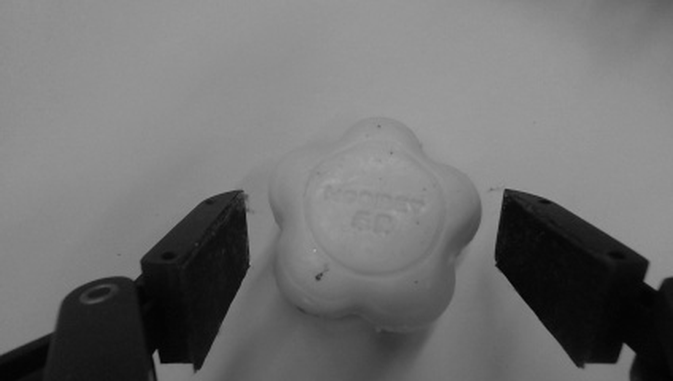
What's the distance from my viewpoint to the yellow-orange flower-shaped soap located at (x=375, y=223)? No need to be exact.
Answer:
94 millimetres.
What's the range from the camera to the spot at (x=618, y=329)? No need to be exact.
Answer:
65 millimetres.
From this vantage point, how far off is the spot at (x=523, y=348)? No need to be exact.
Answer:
114 millimetres.
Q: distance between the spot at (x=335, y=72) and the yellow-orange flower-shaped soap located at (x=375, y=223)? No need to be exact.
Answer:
88 millimetres.
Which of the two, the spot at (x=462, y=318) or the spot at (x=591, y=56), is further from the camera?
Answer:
The spot at (x=591, y=56).
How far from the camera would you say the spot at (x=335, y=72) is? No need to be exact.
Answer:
155 millimetres.
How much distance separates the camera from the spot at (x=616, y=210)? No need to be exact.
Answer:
132 millimetres.
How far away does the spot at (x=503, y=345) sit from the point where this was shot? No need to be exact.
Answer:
114 millimetres.
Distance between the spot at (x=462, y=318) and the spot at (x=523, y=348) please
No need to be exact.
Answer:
21 millimetres.
